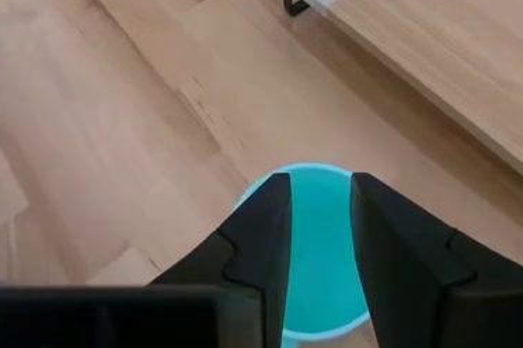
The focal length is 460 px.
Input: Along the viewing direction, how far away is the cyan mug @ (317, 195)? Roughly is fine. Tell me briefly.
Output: I'd estimate 25 cm.
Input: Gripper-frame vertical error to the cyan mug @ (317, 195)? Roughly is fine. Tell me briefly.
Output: Move 8 cm down.
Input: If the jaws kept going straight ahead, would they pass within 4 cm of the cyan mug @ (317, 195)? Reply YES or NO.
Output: NO.
